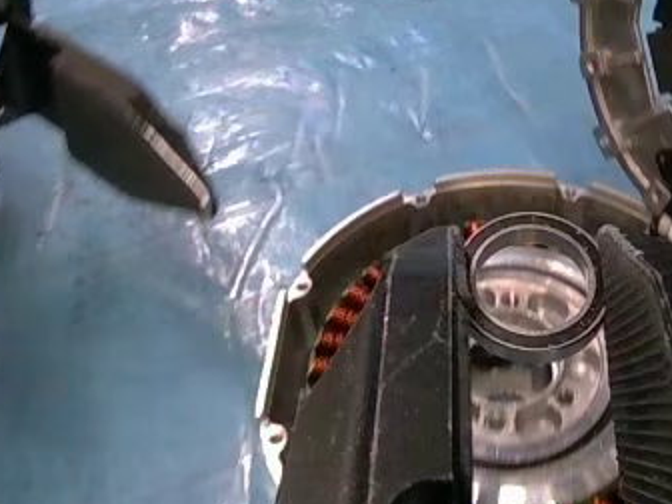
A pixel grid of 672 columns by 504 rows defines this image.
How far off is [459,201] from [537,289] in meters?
0.077

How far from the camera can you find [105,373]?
0.208 m

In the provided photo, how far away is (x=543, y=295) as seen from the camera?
99mm

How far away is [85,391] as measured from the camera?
0.673 feet

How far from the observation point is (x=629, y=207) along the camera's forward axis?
165 mm

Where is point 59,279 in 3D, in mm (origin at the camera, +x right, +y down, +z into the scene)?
(-76, 7, 232)

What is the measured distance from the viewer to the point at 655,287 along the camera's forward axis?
0.077 m

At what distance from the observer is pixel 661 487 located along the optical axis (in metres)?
0.068

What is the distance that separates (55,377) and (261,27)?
0.517 feet

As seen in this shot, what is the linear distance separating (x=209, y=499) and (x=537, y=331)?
0.108 meters

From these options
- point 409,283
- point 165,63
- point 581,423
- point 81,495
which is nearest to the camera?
point 409,283

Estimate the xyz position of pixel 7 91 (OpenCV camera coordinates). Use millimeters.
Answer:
(-78, -39, 197)

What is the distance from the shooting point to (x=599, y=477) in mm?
132

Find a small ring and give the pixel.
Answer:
[533,281]

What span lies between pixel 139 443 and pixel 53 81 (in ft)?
0.279

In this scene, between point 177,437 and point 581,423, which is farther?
point 177,437

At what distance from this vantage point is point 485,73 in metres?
0.265

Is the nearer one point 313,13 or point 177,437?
point 177,437
